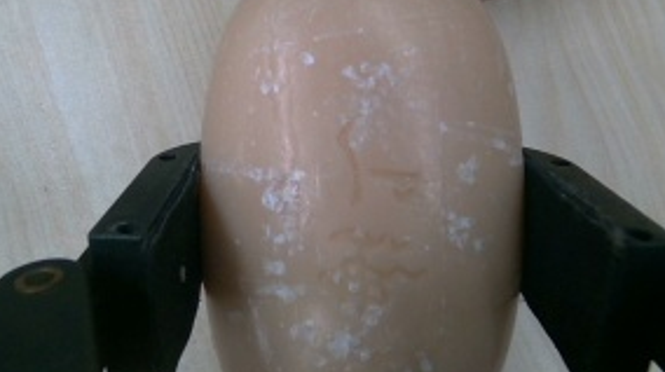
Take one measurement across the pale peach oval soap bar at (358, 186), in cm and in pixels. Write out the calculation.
Physical size: about 4.8 cm
Opposite edges: (204, 186), (520, 186)
Apparent size = 520 - 204 = 316 px
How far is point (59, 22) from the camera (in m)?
0.162
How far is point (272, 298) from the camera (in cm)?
7.0
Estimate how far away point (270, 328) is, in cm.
7.1
